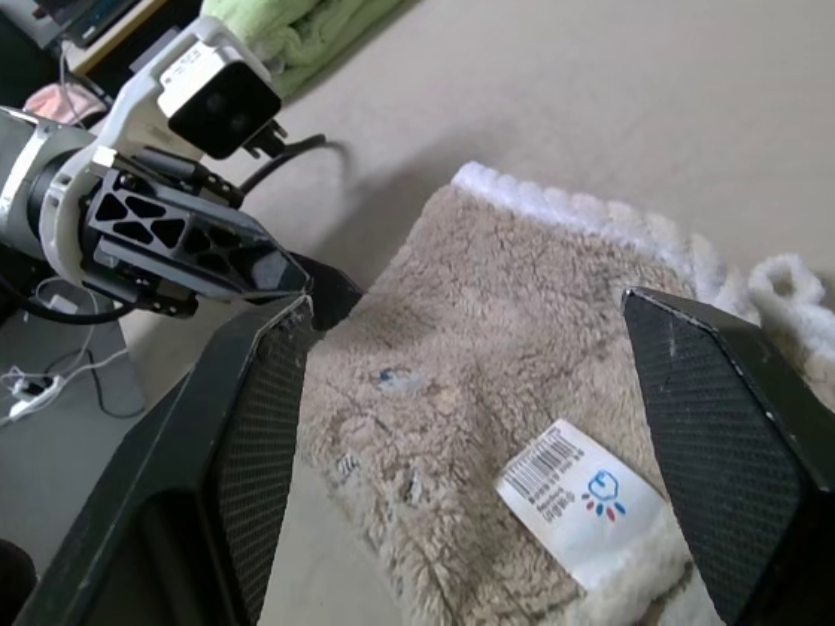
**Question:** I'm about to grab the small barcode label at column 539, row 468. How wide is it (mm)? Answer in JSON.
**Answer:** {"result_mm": 11}

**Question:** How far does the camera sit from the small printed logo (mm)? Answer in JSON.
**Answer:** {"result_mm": 138}

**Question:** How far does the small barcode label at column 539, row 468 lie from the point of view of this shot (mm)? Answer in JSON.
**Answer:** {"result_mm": 149}

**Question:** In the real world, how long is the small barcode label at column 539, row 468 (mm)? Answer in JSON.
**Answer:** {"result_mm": 18}

